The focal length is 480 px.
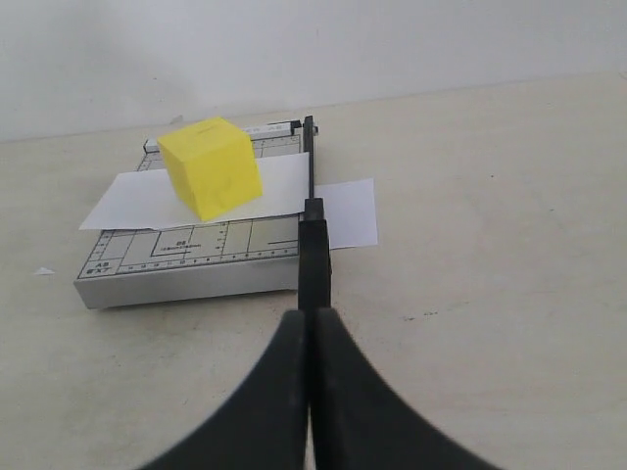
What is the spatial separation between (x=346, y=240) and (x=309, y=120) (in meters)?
0.172

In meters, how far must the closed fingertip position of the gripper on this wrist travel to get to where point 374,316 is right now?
0.241

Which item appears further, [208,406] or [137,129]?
[137,129]

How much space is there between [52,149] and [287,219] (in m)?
0.436

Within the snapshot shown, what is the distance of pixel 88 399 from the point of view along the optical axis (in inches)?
12.91

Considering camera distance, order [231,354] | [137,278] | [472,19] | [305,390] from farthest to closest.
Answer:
[472,19]
[137,278]
[231,354]
[305,390]

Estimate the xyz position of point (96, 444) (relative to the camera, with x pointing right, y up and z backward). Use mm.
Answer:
(-133, -142, -300)

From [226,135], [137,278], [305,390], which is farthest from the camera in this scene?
[226,135]

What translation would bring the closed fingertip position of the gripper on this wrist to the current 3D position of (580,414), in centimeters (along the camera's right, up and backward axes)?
(15.3, -8.2, -15.7)

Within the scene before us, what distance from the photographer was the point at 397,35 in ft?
1.991

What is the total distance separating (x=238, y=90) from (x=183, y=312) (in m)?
0.365

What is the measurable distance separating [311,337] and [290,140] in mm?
426

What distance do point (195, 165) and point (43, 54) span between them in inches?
15.18

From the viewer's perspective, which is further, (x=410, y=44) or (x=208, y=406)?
(x=410, y=44)

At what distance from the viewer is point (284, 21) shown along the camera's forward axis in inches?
23.43

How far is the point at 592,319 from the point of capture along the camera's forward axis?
32.7 centimetres

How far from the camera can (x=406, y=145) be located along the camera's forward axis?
55.0cm

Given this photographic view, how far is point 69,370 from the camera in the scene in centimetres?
35.0

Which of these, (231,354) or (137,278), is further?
(137,278)

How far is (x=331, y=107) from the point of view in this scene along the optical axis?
664mm

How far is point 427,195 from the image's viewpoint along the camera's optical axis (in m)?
0.468

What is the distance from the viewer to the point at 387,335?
339mm

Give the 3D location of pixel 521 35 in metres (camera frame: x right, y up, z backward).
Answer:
(0.260, 0.222, -0.606)

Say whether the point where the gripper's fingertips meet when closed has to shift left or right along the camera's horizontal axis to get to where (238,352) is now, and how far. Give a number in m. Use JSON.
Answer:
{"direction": "left", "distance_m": 0.052}

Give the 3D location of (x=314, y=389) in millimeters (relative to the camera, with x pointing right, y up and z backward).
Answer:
(1, -36, -100)

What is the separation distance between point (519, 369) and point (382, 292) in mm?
108

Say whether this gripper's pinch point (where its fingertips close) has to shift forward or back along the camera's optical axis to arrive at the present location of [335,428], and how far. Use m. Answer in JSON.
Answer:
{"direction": "back", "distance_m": 0.049}
